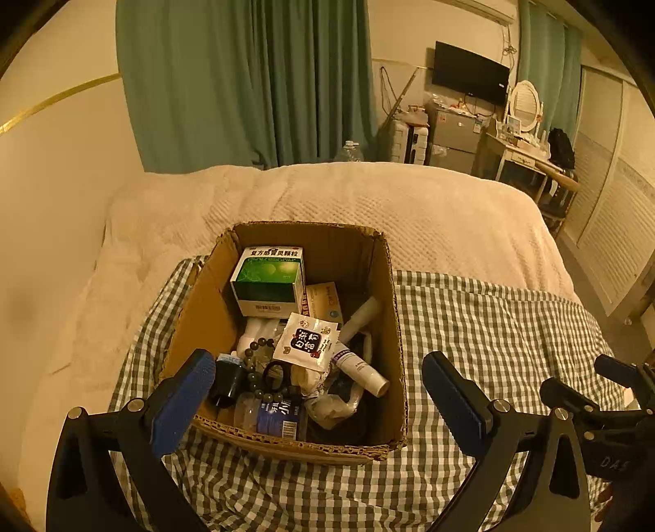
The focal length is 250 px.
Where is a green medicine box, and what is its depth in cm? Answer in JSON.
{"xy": [268, 280], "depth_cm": 31.6}
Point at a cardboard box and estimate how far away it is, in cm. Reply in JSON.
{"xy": [192, 310], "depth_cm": 26.0}
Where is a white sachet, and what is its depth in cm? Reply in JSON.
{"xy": [307, 341], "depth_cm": 27.1}
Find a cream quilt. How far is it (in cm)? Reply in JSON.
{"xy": [368, 196], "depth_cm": 53.3}
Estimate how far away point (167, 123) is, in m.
0.849
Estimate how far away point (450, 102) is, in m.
1.522
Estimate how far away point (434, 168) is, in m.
0.619
